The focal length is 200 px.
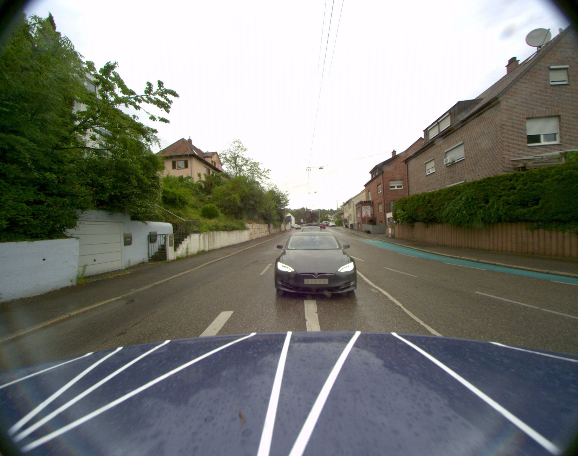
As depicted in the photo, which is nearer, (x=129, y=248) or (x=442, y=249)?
(x=129, y=248)

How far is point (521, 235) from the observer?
32.4 feet

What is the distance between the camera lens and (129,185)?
8849 mm

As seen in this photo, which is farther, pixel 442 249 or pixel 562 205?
pixel 442 249

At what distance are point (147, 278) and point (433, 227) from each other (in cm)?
1739

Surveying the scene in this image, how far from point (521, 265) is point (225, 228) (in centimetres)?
1792

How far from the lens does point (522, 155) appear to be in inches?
465

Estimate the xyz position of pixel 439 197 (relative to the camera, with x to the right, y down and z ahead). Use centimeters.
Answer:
(977, -217, 1328)

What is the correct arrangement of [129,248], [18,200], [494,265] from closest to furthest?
[18,200] → [494,265] → [129,248]

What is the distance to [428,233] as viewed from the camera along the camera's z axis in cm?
1519

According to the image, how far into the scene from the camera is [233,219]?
23.4m

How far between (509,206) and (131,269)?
1868 cm

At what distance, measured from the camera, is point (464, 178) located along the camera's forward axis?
14788 millimetres

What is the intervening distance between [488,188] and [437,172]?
26.2ft

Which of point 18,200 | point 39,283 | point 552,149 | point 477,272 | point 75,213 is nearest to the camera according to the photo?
point 18,200

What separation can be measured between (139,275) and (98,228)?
2.49 metres

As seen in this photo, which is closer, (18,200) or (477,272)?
(18,200)

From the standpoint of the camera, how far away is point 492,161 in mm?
12594

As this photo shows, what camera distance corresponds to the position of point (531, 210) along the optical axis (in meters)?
9.22

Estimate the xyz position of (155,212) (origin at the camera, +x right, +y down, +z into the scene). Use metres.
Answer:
(-6.75, -0.87, 10.18)

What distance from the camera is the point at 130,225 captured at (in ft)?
32.3

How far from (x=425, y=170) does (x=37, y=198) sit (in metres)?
24.4

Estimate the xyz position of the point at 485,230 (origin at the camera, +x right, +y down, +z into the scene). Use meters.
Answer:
(10.78, 0.00, 11.20)
